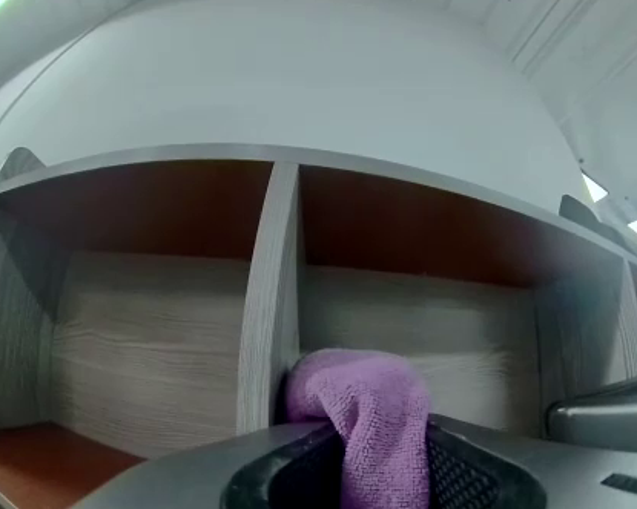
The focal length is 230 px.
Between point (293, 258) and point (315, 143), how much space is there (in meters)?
0.226

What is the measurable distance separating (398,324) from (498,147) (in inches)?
15.61

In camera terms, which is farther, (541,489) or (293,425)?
(293,425)

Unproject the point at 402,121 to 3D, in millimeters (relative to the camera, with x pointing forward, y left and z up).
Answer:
(336, -122, 216)

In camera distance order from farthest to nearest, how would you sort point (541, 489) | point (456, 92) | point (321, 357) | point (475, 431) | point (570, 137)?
point (570, 137), point (456, 92), point (321, 357), point (475, 431), point (541, 489)

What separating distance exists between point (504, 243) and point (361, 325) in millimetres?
147

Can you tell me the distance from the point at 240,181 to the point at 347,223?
70 mm

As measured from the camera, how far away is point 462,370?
189 mm

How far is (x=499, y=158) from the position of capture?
32.8 cm

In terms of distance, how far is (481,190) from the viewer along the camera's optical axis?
0.111m

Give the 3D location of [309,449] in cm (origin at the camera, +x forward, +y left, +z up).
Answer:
(5.7, 0.6, -5.9)

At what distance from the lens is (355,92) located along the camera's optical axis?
1.178ft

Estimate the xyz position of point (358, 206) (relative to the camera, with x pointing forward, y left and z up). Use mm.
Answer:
(137, -23, 29)

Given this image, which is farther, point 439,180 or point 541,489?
point 439,180

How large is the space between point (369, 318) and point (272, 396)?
14.4 centimetres

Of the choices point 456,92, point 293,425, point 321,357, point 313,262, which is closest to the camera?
point 293,425

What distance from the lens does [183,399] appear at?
18.0 centimetres

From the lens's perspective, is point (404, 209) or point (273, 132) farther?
point (273, 132)

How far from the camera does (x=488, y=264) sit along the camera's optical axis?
0.598 feet

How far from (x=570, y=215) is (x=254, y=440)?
0.406 metres

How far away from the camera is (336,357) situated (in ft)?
0.312

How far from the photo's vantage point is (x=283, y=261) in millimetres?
96

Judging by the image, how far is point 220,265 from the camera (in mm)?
231
